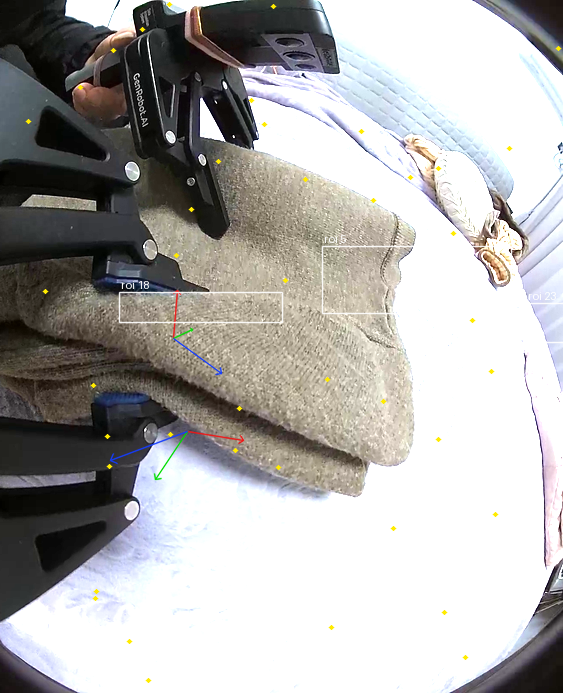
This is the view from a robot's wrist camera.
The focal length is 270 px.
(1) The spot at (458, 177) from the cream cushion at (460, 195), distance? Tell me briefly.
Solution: The distance is about 7.1 cm.
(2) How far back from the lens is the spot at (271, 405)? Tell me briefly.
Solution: It's roughly 8.5 cm from the lens.
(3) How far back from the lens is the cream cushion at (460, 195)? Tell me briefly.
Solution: Maybe 58.7 cm.
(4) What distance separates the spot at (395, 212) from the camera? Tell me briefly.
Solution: The camera is 40.3 cm from the spot at (395, 212).
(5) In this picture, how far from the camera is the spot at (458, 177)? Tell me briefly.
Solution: It's roughly 57.4 cm from the lens.
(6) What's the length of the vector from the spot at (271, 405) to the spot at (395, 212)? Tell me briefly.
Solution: They're about 46.8 cm apart.
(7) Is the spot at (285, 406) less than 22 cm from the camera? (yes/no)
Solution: Yes
